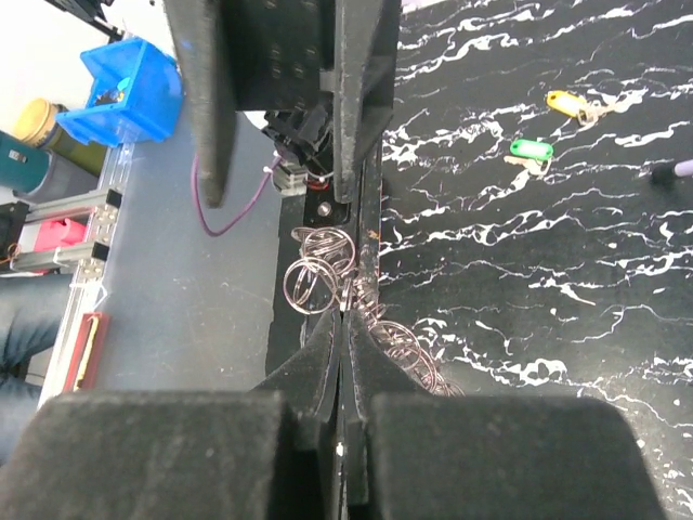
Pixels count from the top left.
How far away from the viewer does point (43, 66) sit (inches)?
79.8
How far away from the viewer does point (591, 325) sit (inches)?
16.5
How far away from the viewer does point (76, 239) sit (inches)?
32.4
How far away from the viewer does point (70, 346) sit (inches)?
29.1
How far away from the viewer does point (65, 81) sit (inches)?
83.0
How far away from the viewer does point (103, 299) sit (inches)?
29.4
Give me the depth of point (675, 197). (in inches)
16.7
